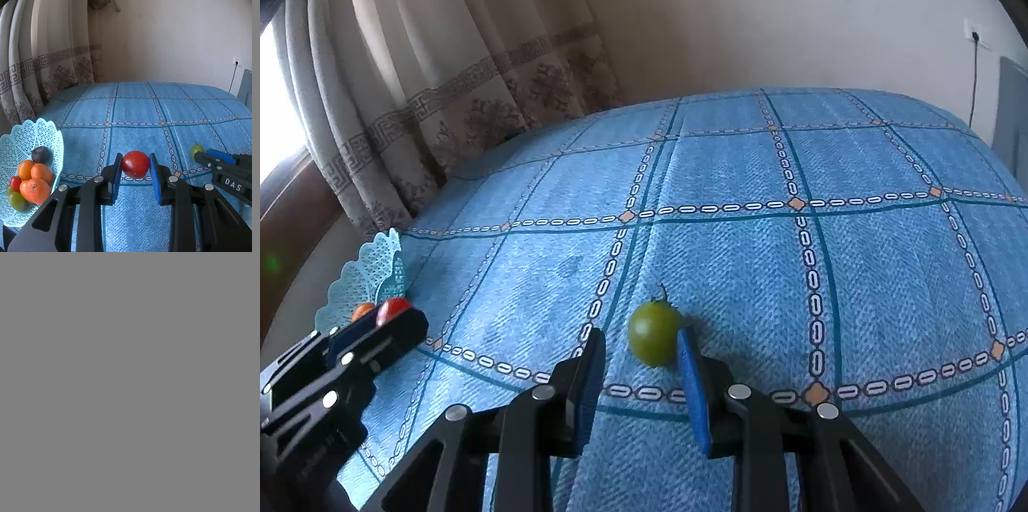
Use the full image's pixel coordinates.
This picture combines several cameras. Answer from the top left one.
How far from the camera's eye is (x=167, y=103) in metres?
0.333

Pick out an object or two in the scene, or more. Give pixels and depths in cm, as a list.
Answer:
- blue bedspread [136, 114]: 29.1 cm
- lattice basket [45, 131]: 20.2 cm
- red tomato [135, 164]: 10.3 cm

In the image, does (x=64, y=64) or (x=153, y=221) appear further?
(x=64, y=64)

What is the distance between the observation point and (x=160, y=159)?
7.69 inches

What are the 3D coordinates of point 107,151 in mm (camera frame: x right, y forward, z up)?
(-34, 212, -45)

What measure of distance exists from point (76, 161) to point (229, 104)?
1.694 feet

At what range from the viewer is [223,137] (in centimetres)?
21.8

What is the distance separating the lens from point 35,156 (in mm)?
163

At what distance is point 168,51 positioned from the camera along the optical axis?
0.878 m

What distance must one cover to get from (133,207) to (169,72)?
114.2cm

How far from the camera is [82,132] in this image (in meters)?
0.247

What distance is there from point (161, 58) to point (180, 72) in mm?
238

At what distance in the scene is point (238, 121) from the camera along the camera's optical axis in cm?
24.6

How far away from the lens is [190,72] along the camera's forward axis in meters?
0.978

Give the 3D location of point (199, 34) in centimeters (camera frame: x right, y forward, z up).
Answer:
(66.8, 71.7, 88.1)

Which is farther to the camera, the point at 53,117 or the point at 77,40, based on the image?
the point at 77,40

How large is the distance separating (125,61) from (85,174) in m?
1.032

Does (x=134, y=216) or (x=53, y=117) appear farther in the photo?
(x=53, y=117)
